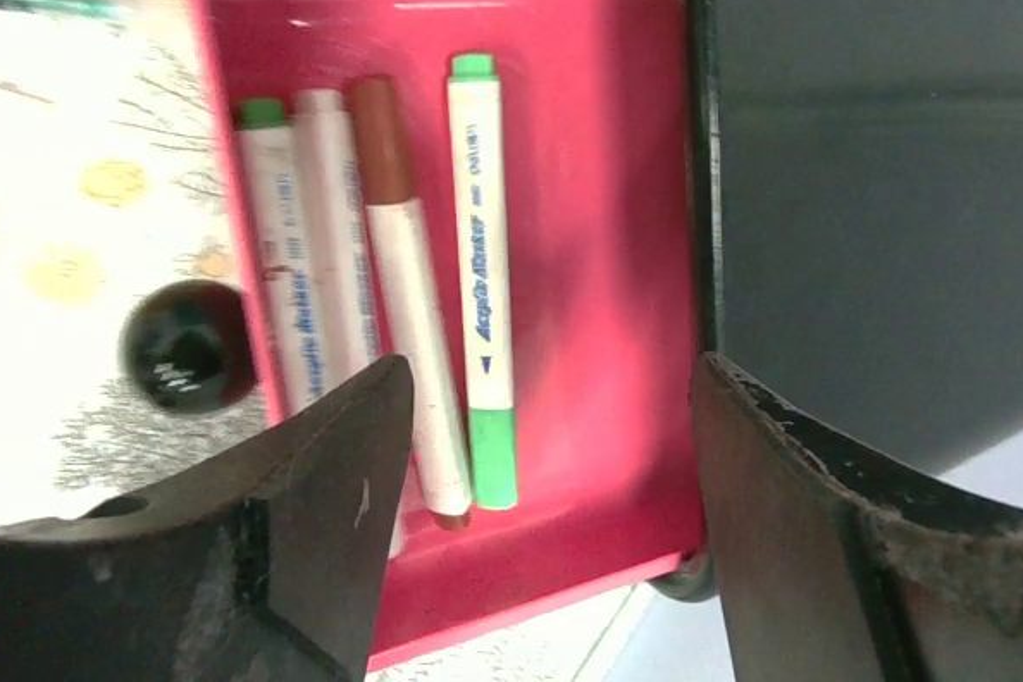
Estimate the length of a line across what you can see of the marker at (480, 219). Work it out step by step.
Real span ~ 12.1 cm
Edge pixels: (472, 53), (495, 509)
Span in the image = sqrt((495 - 472)**2 + (509 - 53)**2) = 457 px
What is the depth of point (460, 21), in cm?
18.6
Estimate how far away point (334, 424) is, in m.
0.102
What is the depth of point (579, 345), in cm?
22.0
